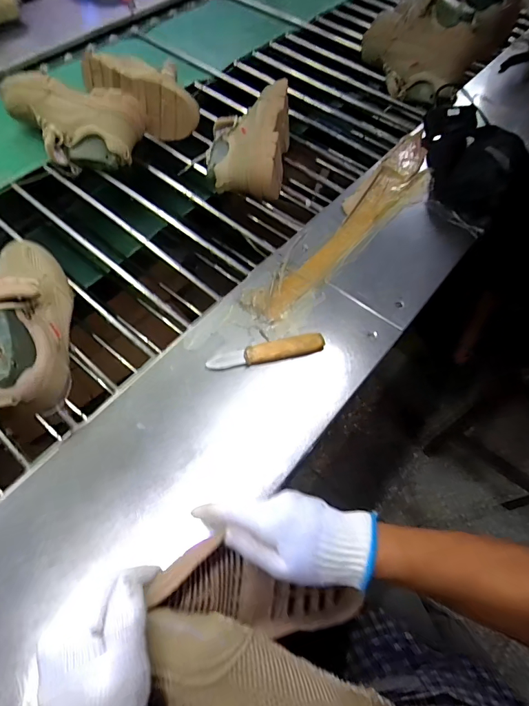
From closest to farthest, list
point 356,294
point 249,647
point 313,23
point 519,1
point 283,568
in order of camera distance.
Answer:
point 249,647 < point 283,568 < point 356,294 < point 519,1 < point 313,23

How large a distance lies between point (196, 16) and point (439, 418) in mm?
1360

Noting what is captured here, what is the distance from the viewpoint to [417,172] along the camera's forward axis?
74.3cm

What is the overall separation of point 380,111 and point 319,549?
1021mm

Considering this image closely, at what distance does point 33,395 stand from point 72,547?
0.18 m

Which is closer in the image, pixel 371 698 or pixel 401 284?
pixel 371 698

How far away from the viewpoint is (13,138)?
81.1cm

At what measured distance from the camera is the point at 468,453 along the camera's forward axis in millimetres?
1162

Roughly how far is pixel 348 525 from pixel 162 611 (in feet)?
0.61

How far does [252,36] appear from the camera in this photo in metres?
1.11

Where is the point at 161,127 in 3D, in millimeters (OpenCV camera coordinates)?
(-216, -474, 828)

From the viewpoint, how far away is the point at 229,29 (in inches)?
43.66

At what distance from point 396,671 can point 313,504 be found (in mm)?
231

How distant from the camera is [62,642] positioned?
0.931 feet

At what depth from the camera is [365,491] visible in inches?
46.37

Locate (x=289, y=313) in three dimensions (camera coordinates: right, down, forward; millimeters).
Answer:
(37, -59, 583)

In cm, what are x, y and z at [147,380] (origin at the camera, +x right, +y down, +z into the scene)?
(-15.5, 3.6, 52.0)

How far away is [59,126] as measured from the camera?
743 mm

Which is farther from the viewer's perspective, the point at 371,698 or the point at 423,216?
the point at 423,216

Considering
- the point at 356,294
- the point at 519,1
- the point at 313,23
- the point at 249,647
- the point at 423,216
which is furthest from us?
the point at 313,23

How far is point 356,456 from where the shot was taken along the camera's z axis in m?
1.22

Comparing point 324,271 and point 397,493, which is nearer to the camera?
point 324,271

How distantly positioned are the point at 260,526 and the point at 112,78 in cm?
91.6
